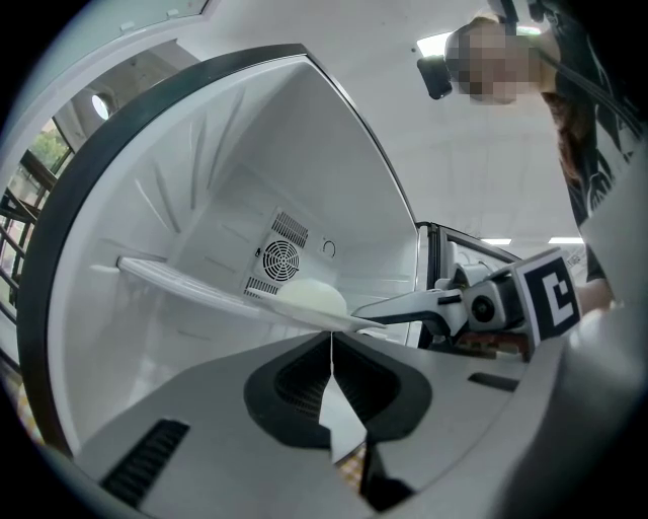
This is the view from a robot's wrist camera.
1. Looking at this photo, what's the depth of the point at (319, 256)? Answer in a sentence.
The camera is 37.9 cm from the point at (319, 256).
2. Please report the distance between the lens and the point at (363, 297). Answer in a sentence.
I'd estimate 33.8 cm.
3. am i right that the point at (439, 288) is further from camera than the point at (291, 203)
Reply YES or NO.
NO
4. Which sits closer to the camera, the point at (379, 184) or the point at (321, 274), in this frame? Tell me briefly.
The point at (379, 184).
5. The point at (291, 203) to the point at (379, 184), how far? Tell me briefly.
Looks like 18.6 cm.
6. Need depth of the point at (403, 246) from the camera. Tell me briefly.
Close to 32.5 cm.
